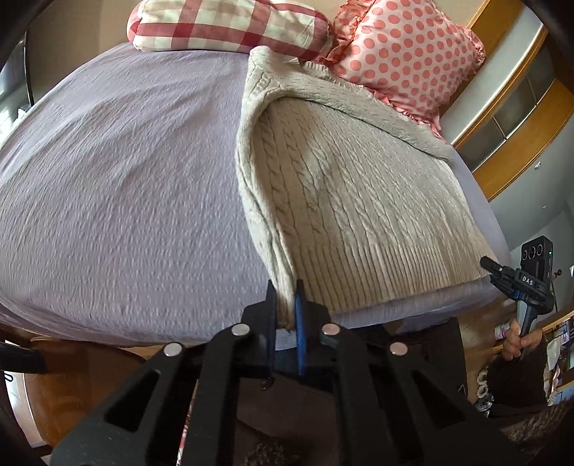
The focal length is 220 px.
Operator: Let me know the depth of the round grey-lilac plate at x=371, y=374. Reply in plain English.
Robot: I can't tell, because I don't see any round grey-lilac plate.
Operator: Order the surface at x=441, y=195 and the surface at x=394, y=79 by distance to the camera: which is closest? Reply in plain English.
Robot: The nearer one is the surface at x=441, y=195.
Operator: In this image, is the lilac bed at x=118, y=172 over 3 inches away from the camera?
Robot: Yep
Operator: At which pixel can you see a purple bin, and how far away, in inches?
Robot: The camera can't see the purple bin from here.
Operator: How distant is the surface at x=207, y=310 from the surface at x=325, y=70? Reply in plain English.
Robot: My estimate is 20.1 inches.
